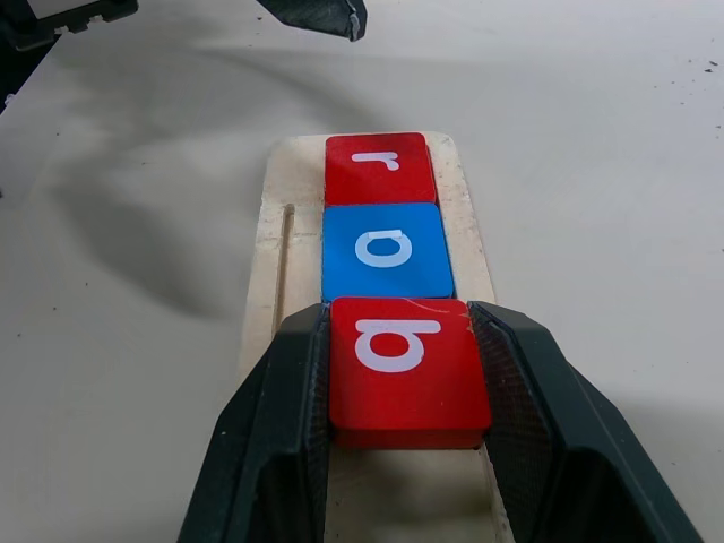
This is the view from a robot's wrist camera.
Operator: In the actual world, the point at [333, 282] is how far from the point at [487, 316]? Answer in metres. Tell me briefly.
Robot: Approximately 0.038 metres.
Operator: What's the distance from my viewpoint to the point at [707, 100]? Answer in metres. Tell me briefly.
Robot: It's about 0.162 metres away.
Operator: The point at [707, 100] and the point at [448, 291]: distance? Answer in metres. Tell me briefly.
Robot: Roughly 0.139 metres.
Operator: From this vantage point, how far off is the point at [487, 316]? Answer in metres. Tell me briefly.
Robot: 0.088 metres, roughly.
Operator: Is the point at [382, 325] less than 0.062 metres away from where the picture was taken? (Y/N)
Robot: N
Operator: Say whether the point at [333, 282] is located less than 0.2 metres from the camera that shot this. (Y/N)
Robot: Y
